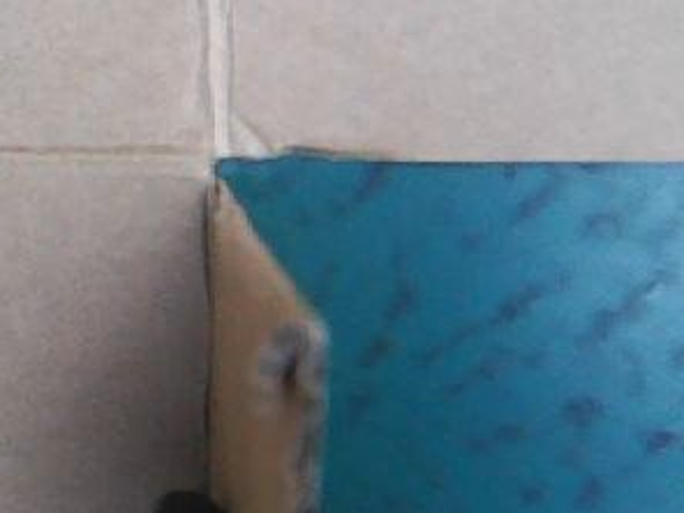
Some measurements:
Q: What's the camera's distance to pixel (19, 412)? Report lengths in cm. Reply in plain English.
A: 14.6 centimeters.
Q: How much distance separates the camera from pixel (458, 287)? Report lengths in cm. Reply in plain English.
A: Somewhere near 13.8 centimeters.
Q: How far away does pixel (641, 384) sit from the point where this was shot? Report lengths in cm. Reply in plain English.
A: Depth: 13.7 centimeters.
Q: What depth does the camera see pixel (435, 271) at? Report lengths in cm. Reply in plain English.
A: Somewhere near 13.8 centimeters.
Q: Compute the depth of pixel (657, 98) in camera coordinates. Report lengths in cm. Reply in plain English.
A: Estimated at 13.4 centimeters.
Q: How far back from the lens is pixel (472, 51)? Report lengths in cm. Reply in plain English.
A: Depth: 13.5 centimeters.
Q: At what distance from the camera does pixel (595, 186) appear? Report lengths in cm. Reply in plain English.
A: About 13.5 centimeters.
